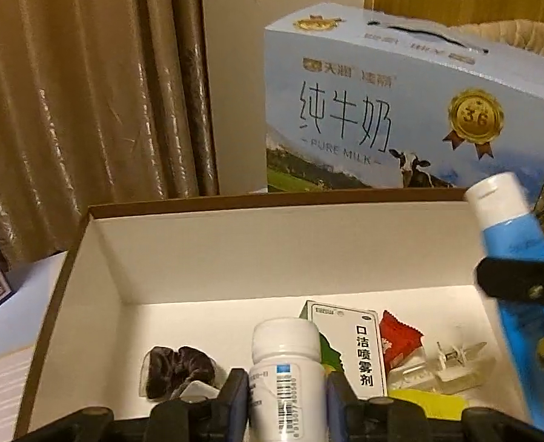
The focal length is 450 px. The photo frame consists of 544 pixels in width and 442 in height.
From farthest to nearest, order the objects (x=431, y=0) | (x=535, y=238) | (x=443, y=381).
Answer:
(x=431, y=0), (x=443, y=381), (x=535, y=238)

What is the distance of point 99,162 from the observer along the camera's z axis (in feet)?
4.59

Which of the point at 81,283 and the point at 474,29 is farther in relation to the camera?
the point at 474,29

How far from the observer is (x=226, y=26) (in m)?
0.99

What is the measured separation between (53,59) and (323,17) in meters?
1.00

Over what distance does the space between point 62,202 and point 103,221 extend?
3.842ft

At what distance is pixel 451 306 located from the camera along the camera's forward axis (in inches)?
15.39

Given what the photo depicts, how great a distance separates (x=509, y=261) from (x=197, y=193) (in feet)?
4.47

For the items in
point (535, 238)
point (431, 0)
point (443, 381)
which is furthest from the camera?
point (431, 0)

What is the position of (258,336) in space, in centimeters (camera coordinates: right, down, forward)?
(-0.5, 4.0, 15.1)

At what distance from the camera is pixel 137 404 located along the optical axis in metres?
0.33

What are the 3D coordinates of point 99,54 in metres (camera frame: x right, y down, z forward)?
(-0.493, -0.487, 1.175)

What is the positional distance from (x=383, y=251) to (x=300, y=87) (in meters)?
0.17

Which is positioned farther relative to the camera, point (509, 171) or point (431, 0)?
point (431, 0)

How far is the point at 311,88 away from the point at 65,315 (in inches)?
11.19

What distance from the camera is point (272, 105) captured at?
0.44 metres

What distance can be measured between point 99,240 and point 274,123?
0.21 meters

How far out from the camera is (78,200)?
4.515ft

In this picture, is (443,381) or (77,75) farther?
(77,75)

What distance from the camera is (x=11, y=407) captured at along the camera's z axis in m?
0.32

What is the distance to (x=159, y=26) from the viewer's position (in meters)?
1.09

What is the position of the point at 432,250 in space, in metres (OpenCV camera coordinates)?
(0.138, 0.023, 0.372)

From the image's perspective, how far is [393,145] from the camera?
391 millimetres
